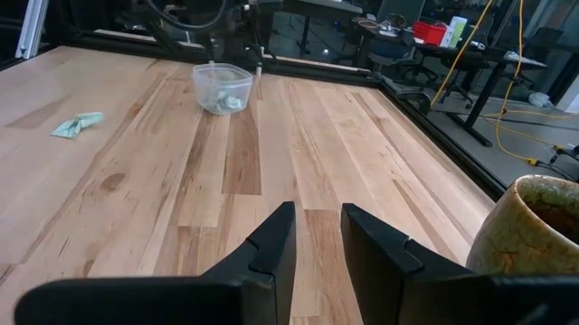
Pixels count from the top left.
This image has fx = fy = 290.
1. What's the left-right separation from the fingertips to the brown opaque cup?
13cm right
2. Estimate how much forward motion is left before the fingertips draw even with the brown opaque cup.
6cm
